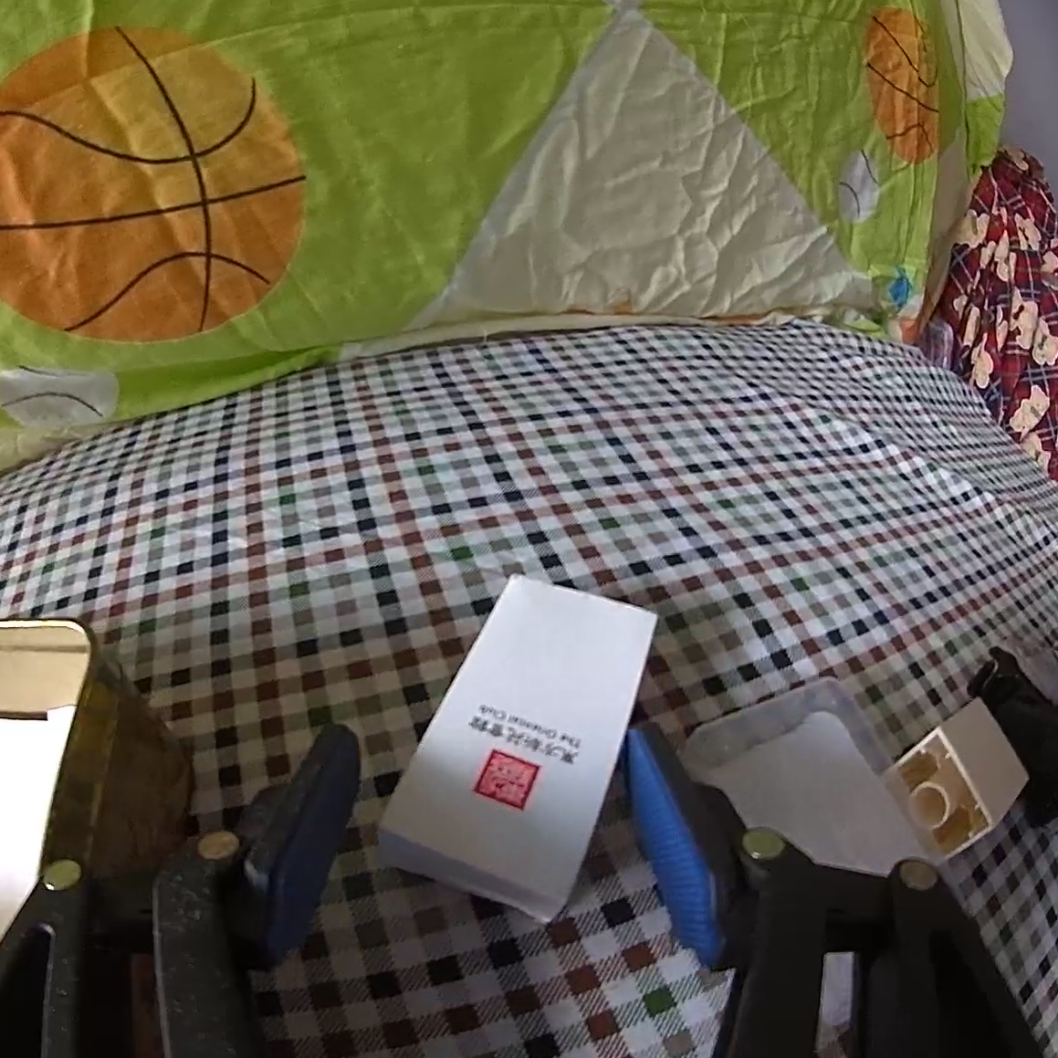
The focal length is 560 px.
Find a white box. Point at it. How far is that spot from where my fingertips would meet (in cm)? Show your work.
Where the fingertips would meet: at (487, 739), depth ≈ 13.1 cm
White box: at (492, 812), depth ≈ 10.4 cm
Ahead = object depth − fingertip depth = 10.4 − 13.1 = -2.7 cm
Right of the fingertips ≈ 0.1 cm
Down from the fingertips ≈ 0.8 cm
Straight-line distance = √(ahead² + right² + down²) = √((-2.7)² + 0.1² + 0.8²) = 2.8 cm
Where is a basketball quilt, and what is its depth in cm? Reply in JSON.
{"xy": [528, 116], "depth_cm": 19.2}
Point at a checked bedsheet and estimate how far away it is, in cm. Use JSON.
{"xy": [288, 557], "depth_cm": 18.5}
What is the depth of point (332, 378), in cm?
26.7
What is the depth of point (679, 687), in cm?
15.4
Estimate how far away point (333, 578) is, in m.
0.178
